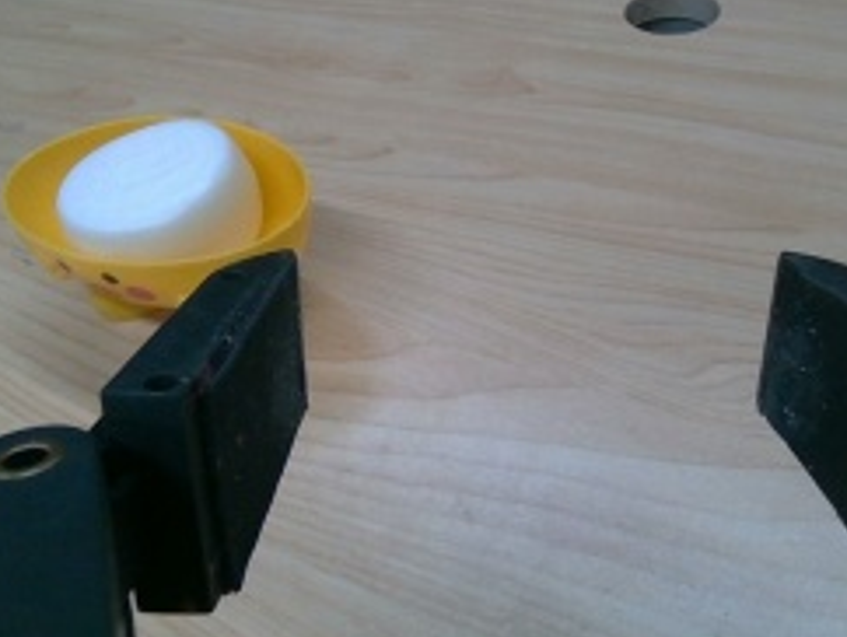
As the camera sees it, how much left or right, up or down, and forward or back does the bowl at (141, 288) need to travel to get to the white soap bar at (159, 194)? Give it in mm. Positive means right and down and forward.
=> (5, -31, 1)
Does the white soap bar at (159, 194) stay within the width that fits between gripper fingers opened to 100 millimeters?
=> Yes
